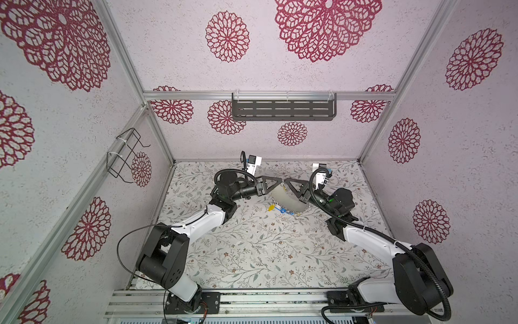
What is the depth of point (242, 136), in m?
1.151
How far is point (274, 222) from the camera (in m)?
0.977
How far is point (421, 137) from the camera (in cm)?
84.3
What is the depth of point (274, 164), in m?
1.222
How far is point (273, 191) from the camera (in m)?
0.718
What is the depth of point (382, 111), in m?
1.030
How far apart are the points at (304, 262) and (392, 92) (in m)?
0.889
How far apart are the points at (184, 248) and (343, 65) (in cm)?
93.4
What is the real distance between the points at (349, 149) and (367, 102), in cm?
30.8
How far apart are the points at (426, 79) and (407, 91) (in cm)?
11.2
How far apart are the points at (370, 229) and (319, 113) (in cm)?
60.7
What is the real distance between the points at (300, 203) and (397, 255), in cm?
59.9
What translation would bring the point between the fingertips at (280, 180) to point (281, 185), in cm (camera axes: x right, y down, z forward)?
0.1, 2.1, 0.4
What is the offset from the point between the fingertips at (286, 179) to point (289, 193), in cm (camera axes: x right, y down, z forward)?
0.6, 5.2, -1.9
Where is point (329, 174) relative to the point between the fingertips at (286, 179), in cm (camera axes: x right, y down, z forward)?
14.1, -1.8, -4.9
